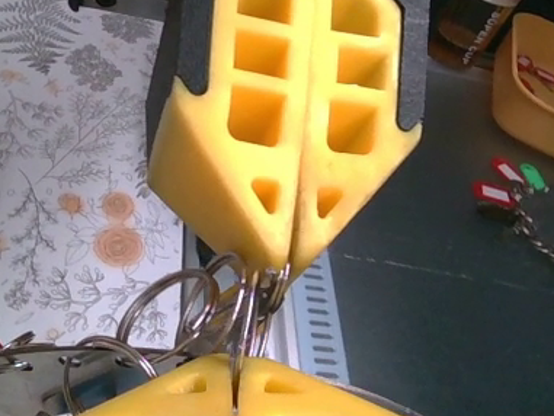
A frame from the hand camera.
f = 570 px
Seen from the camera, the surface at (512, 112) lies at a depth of 0.714 metres.
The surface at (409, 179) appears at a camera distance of 0.622 metres.
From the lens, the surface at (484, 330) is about 0.524 metres away.
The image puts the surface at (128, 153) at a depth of 0.513 metres.
